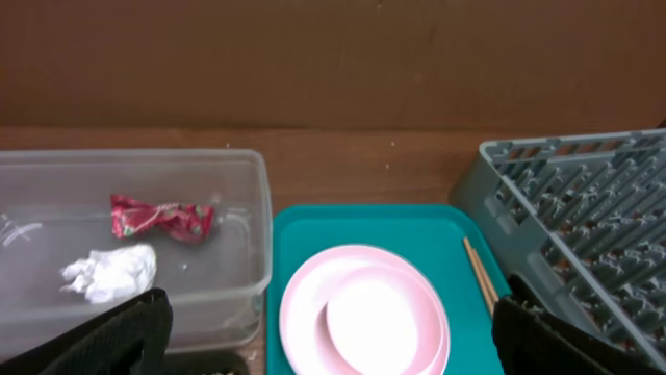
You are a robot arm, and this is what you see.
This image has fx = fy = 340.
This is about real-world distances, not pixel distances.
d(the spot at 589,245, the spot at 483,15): 0.374 m.
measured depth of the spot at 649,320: 0.419 m.
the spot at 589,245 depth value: 0.474 m.
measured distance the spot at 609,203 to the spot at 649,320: 0.193 m.
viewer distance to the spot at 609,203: 0.542 m.
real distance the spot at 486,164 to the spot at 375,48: 0.245 m.
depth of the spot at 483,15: 0.517 m.
